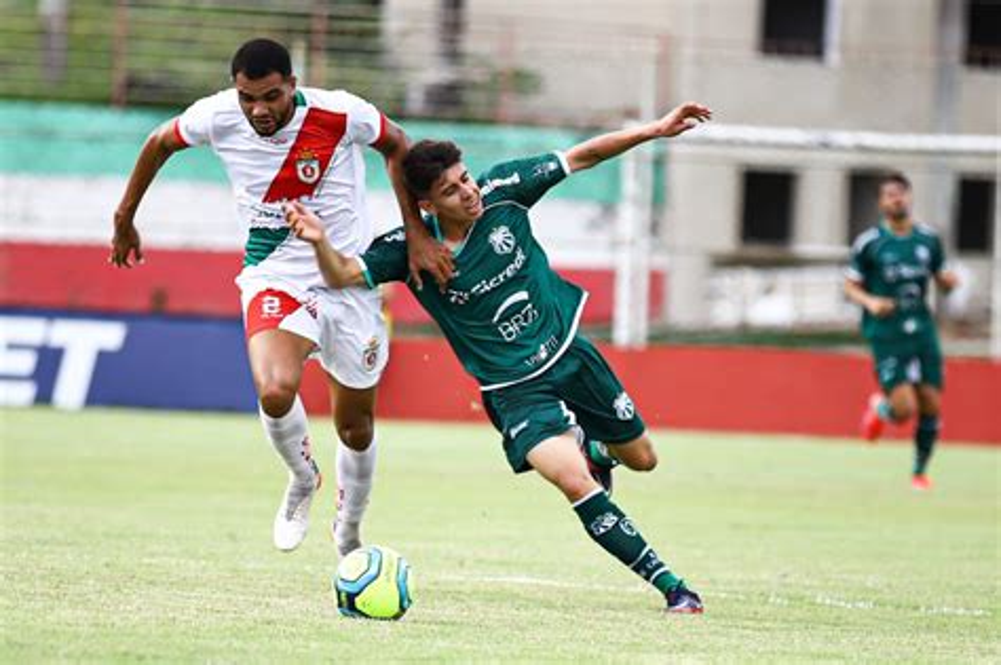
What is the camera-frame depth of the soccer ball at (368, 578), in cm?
1621.9
